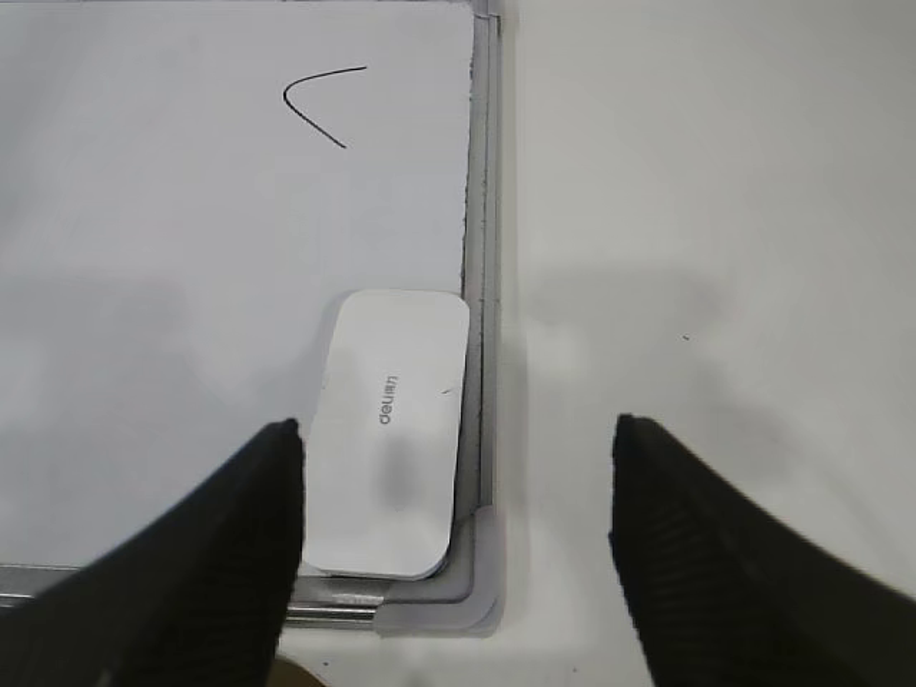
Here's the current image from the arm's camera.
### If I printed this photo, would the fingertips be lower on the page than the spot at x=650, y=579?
No.

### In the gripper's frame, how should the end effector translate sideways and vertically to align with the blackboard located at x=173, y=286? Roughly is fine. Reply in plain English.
The in-plane displacement from the gripper axis to the blackboard located at x=173, y=286 amounts to 6 inches to the left and 3 inches down.

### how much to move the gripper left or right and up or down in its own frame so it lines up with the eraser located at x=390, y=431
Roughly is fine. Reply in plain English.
The in-plane displacement from the gripper axis to the eraser located at x=390, y=431 amounts to 1 inch to the left and 4 inches down.

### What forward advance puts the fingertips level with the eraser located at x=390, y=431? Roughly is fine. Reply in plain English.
Measured along the approach axis, the fingertips are short of the eraser located at x=390, y=431 by 6 inches.

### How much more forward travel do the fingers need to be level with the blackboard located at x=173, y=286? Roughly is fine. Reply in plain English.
Along where the gripper points, the separation between its tips and the blackboard located at x=173, y=286 is 10 inches.

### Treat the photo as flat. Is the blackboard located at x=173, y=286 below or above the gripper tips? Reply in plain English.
In the photo, the blackboard located at x=173, y=286 is above the gripper tips.

